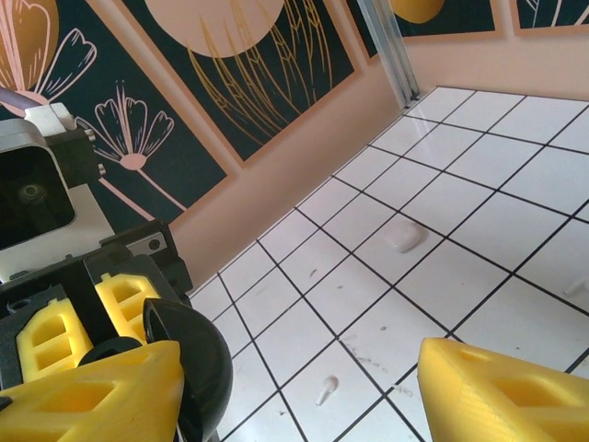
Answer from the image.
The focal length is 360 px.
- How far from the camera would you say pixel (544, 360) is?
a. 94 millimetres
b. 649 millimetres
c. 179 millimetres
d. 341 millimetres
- d. 341 millimetres
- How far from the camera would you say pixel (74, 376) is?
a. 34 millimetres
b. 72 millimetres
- b. 72 millimetres
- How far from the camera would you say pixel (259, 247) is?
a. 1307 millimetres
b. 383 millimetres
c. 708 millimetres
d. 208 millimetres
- c. 708 millimetres
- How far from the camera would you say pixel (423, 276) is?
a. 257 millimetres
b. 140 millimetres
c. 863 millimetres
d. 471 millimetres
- d. 471 millimetres
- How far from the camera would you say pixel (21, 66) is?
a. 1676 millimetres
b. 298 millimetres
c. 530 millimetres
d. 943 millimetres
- c. 530 millimetres
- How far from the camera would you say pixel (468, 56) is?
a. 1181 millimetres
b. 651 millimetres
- b. 651 millimetres
